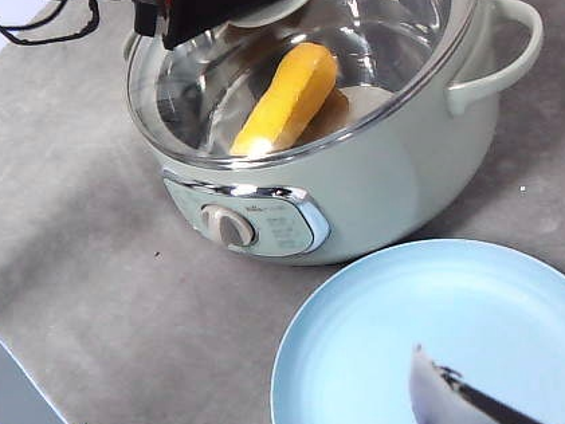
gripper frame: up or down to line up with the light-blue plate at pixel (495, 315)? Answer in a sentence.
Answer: To aim directly at the light-blue plate at pixel (495, 315), the end effector must shift, in its own frame, down.
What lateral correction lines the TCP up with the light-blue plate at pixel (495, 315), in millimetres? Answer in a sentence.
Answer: With respect to the gripper tips, the lateral displacement of the light-blue plate at pixel (495, 315) is 180 millimetres to the right.
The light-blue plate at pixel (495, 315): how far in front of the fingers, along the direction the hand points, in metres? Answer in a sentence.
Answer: The remaining forward travel before the fingers are even with the light-blue plate at pixel (495, 315) is 0.224 metres.
